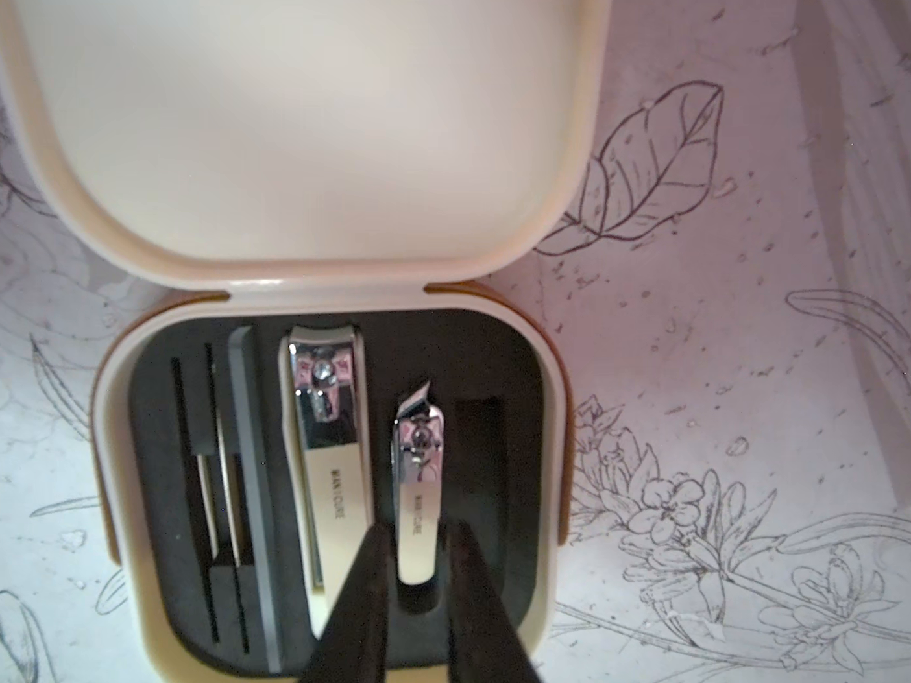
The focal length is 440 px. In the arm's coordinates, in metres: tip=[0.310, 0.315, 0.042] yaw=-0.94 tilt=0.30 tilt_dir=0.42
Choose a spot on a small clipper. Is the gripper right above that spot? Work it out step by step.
Small clipper: pixel (421, 419)
Where the gripper would land: (417, 508)
Offset right in the image ≈ 0.002 m
Offset up in the image ≈ 0.022 m
Image right, in the arm's axes = (cos(yaw), sin(yaw)) = (cos(-0.94), sin(-0.94)) = (0.590, -0.808)
Image up, in the arm's axes = (-sin(yaw), cos(yaw)) = (0.808, 0.590)
Move = offset right × image right + offset up × image up = 0.002 × (0.590, -0.808) + 0.022 × (0.808, 0.590) = (0.019, 0.011) m
New position = tip + move = (0.310, 0.315) + (0.019, 0.011) = (0.329, 0.326) m
Length of the move = √(0.019² + 0.011²) = 0.022 m
Lined up (within 0.02 m)? 0.022 ≥ 0.02, so no
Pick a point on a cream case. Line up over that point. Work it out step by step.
Cream case: pixel (304, 106)
Where the gripper would land: (417, 508)
Offset right in the image ≈ -0.023 m
Offset up in the image ≈ 0.086 m
Image right, in the arm's axes = (cos(yaw), sin(yaw)) = (cos(-0.94), sin(-0.94)) = (0.590, -0.808)
Image up, in the arm's axes = (-sin(yaw), cos(yaw)) = (0.808, 0.590)
Move = offset right × image right + offset up × image up = -0.023 × (0.590, -0.808) + 0.086 × (0.808, 0.590) = (0.056, 0.069) m
New position = tip + move = (0.310, 0.315) + (0.056, 0.069) = (0.366, 0.384) m
Length of the move = √(0.056² + 0.069²) = 0.089 m
Already lined up (within 0.02 m)? 0.089 ≥ 0.02, so no
